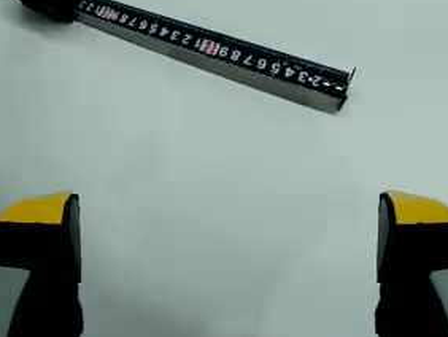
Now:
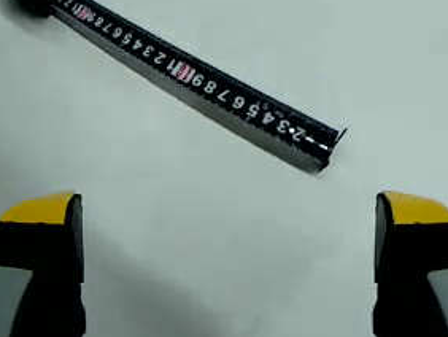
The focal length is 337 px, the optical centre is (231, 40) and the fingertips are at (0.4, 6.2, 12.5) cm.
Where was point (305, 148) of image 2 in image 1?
[324, 90]
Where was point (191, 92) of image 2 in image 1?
[220, 62]
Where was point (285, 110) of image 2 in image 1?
[302, 63]
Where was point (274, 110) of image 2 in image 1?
[292, 65]
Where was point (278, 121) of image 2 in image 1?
[298, 73]
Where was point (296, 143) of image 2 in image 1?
[315, 88]
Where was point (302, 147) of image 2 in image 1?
[321, 90]
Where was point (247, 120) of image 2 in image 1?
[271, 75]
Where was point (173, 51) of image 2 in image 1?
[198, 31]
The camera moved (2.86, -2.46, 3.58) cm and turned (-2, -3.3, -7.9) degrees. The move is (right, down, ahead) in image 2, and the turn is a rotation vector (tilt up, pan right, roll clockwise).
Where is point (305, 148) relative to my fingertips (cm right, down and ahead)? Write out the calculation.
In image 1: (324, 90)
Lens distortion: small
Corrected for the turn = (324, 90) rotated by (2, 3.3, 7.9) degrees = (338, 93)
Parallax in y = 93 − 148 = -55 px
Pixels from centre = 93 − 40 = 53 px
Depth = (focal length × move down − pixels from centre × move ahead) / parallax = (337 × (-2.46) − 53 × 3.58) / (-55) = (-829.02 − 189.74) / (-55) = -1018.76 / (-55) = 18.5 cm
Right of the camera ≈ 4.3 cm
Down from the camera ≈ 6.2 cm
From the fingertips = (right, down, depth) − fingertips = (4.3, 6.2, 18.5) − (0.4, 6.2, 12.5) = (3.9, 0.0, 6.0) cm
If I closed now, would that point be between the fingertips? no
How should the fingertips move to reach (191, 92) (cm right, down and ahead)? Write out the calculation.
In image 1: (220, 62)
Lens distortion: small
Corrected for the turn = (220, 62) rotated by (2, 3.3, 7.9) degrees = (237, 50)
Parallax in x = 237 − 191 = 46 px
Pixels from centre = 237 − 231 = 6 px
Depth = (focal length × move right − pixels from centre × move ahead) / parallax = (337 × 2.86 − 6 × 3.58) / 46 = (963.82 − 21.48) / 46 = 942.34 / 46 = 20.5 cm
Right of the camera = (x − centre x) × depth / focal length = (191 − 231) × 20.5 / 337 = -2.4 cm
Down from the camera = (y − centre y) × depth / focal length = (92 − 40) × 20.5 / 337 = 3.2 cm
From the fingertips = (right, down, depth) − fingertips = (-2.4, 3.2, 20.5) − (0.4, 6.2, 12.5) = (-2.8, -3.0, 8.0) cm
If I closed now, would that point be between the fingertips? no
